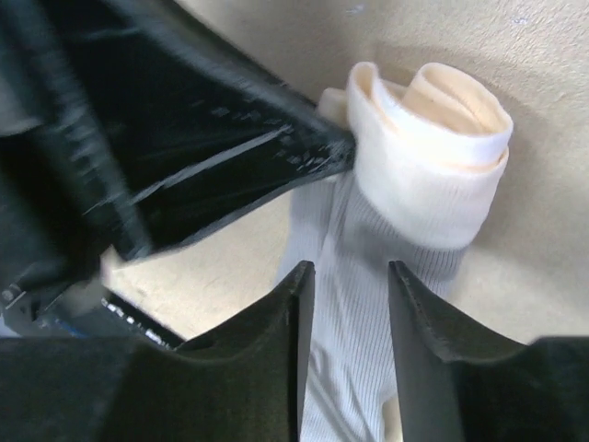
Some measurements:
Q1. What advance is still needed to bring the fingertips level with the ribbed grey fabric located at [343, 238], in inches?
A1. 0.8

